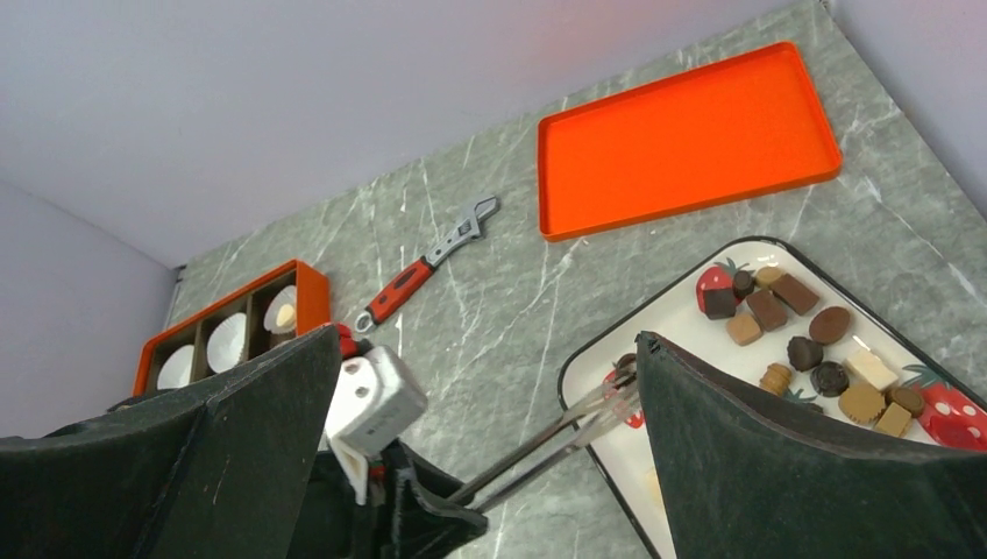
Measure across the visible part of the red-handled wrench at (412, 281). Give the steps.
True size ≈ 25.1 cm
Endpoints: (362, 332), (496, 199)
Apparent size = √((496 - 362)² + (332 - 199)²) = 189 px
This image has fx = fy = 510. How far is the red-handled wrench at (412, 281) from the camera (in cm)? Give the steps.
Depth = focal length × true size / apparent size = 510 × 25.1 / 189 = 67.7 cm
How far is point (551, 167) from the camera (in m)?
0.669
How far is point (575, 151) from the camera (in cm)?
66.4
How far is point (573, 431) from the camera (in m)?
0.410
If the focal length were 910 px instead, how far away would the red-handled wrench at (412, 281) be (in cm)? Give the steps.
Depth = focal length × true size / apparent size = 910 × 25.1 / 189 = 120.9 cm
